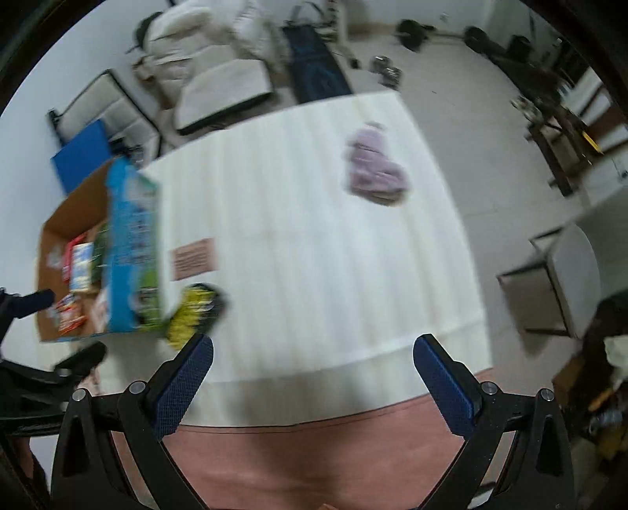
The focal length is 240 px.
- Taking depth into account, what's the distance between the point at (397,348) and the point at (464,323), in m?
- approximately 0.103 meters
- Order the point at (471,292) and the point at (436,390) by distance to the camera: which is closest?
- the point at (436,390)
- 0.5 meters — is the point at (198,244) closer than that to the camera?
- yes
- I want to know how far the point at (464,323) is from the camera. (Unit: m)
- approximately 0.275 meters
